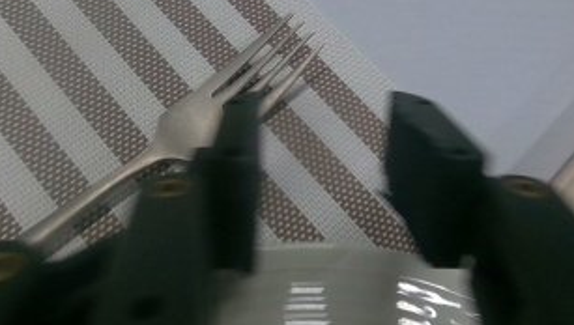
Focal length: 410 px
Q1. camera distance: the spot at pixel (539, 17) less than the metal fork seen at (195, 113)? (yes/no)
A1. no

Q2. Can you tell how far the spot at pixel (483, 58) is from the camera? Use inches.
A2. 6.4 inches

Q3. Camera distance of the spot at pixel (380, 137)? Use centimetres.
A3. 14.6 centimetres

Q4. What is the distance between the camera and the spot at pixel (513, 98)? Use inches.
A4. 6.2 inches

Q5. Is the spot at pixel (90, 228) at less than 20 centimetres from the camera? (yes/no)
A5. yes

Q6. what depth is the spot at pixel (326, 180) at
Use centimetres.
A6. 13.8 centimetres

